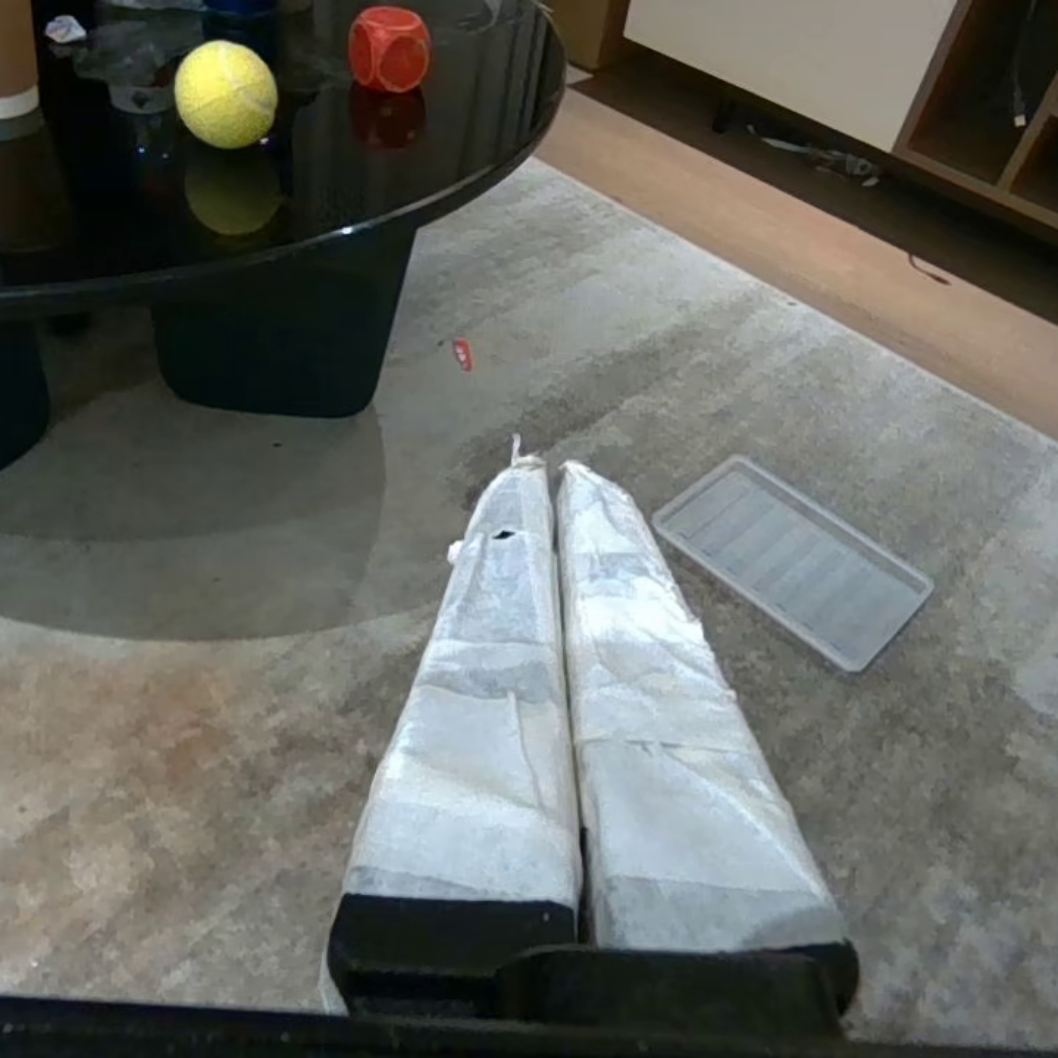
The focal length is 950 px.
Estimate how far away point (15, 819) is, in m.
0.753
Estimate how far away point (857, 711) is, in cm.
91.3
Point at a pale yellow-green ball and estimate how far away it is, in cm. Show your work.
Position in the image: (227, 83)
Edges: (174, 95), (276, 95)
Apparent size = 276 − 174 = 102 px
Actual size ≈ 6.5 cm
Distance from the camera = focal length × actual size / apparent size = 950 × 6.5 / 102 = 60.5 cm
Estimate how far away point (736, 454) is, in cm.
115.4
